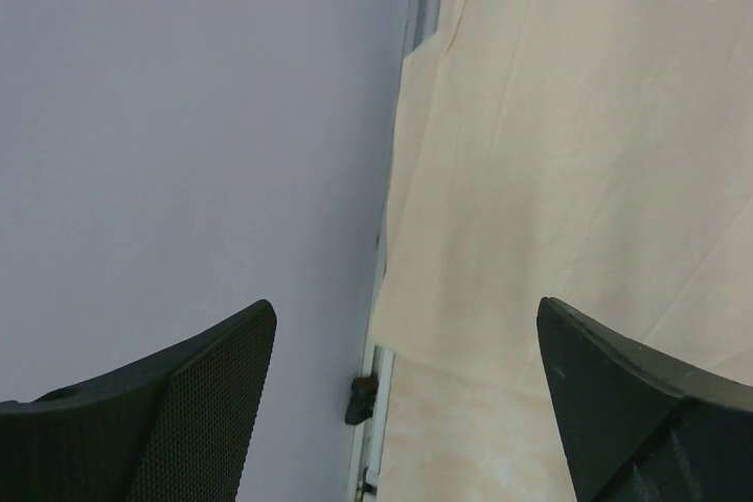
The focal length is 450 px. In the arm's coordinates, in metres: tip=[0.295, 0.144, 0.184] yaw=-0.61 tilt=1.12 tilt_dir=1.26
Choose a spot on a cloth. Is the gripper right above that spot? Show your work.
Cloth: pixel (618, 161)
Where the gripper would land: (540, 317)
Offset right in the picture ≈ 0.053 m
Offset up in the picture ≈ 0.092 m
Picture right, in the arm's axes = (cos(yaw), sin(yaw)) = (cos(-0.61), sin(-0.61)) = (0.820, -0.573)
Picture up, in the arm's axes = (-sin(yaw), cos(yaw)) = (0.573, 0.820)
Move = offset right * picture right + offset up * picture up = 0.053 * (0.820, -0.573) + 0.092 * (0.573, 0.820) = (0.096, 0.045) m
New position = tip + move = (0.295, 0.144) + (0.096, 0.045) = (0.391, 0.189) m
Distance to move = sqrt(0.096^2 + 0.045^2) = 0.106 m
Lined up (within 0.02 m)? 0.106 >= 0.02, so no
